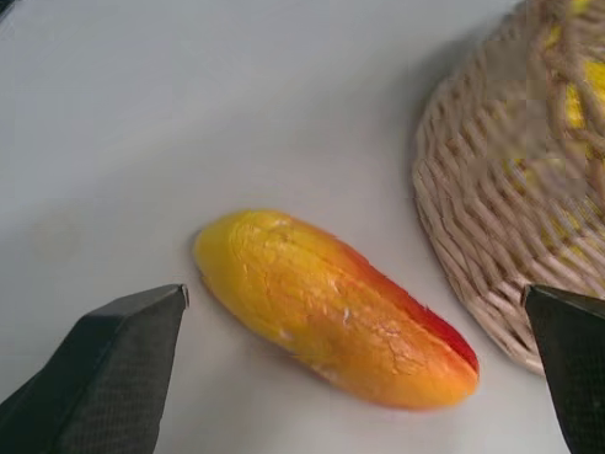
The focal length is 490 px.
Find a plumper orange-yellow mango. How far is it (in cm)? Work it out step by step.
Location: (287, 278)
Edges: (207, 226), (464, 396)
Span in pixels = √((464 − 207)² + (396 − 226)²) = 308 px
Physical span ≈ 10.7 cm
Depth = focal length × physical span ÷ span in pixels = 490 × 10.7 ÷ 308 = 17.0 cm
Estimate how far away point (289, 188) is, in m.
0.22
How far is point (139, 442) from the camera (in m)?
0.08
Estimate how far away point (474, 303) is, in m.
0.21
